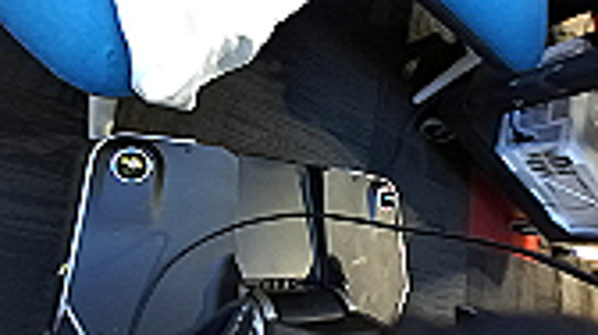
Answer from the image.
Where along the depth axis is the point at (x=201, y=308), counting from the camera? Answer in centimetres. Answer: It's roughly 49.7 centimetres from the lens.
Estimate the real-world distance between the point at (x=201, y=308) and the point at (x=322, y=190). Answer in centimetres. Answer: Close to 33.4 centimetres.
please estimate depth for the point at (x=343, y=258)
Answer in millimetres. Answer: Estimated at 666 millimetres.
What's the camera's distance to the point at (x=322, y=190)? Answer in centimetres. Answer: Estimated at 69.3 centimetres.
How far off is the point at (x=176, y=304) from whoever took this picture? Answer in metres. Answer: Roughly 0.480 metres from the viewpoint.
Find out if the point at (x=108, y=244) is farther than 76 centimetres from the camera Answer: no
